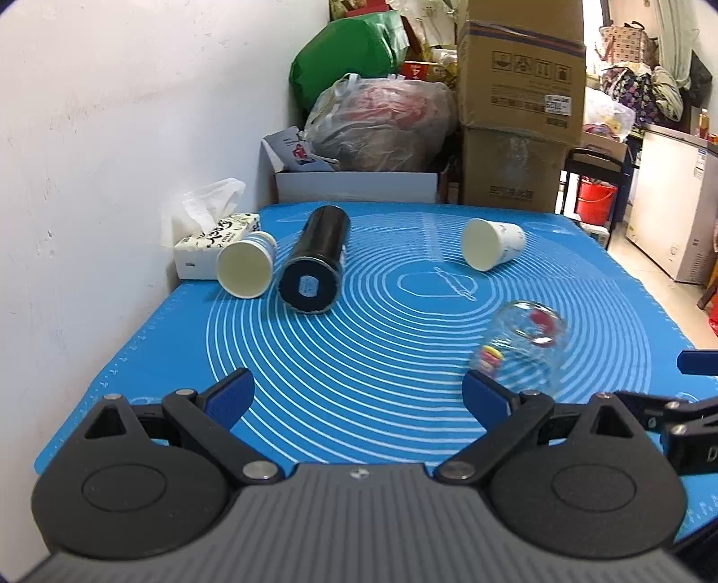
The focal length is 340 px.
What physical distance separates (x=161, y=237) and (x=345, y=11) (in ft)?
4.292

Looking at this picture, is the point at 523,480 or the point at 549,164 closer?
the point at 523,480

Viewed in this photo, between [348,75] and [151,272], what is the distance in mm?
655

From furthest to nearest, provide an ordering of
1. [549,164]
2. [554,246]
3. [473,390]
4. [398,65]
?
[398,65], [549,164], [554,246], [473,390]

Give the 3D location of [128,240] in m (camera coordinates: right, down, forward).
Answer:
(-0.283, -0.062, 0.333)

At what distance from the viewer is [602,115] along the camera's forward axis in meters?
0.647

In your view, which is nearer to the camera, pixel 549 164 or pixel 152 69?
pixel 152 69

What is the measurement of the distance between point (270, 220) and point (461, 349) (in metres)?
0.468

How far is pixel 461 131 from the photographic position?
76.4cm

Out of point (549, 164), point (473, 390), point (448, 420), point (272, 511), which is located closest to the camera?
point (272, 511)

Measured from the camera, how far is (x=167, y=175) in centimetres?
39.2

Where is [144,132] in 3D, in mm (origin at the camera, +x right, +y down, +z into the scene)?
(-279, -205, 328)

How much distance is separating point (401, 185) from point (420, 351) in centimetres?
47.9

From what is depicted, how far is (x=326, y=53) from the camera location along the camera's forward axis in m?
0.719

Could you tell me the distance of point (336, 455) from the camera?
0.211 metres

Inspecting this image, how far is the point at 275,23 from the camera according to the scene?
2.064 ft

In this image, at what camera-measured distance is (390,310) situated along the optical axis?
0.363 meters

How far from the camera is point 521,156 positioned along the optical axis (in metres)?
0.663

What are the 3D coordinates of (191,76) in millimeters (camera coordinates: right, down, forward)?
(-265, -337, 392)

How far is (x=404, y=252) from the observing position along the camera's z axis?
1.594 ft

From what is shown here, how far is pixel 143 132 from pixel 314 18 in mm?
985

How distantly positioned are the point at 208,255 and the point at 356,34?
686mm

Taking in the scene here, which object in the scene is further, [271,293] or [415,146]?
[415,146]
